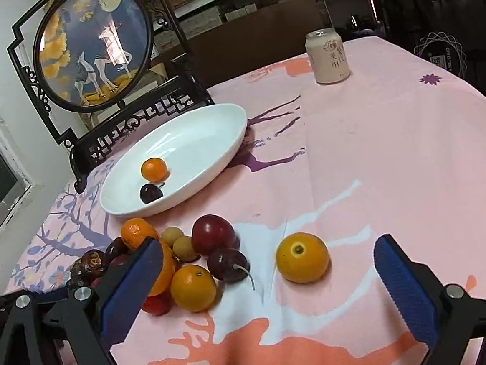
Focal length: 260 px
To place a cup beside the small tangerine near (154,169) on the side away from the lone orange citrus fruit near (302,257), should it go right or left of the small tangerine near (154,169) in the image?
left

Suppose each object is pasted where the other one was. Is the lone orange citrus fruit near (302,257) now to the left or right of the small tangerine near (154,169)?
left

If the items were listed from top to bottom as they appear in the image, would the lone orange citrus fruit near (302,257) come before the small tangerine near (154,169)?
no

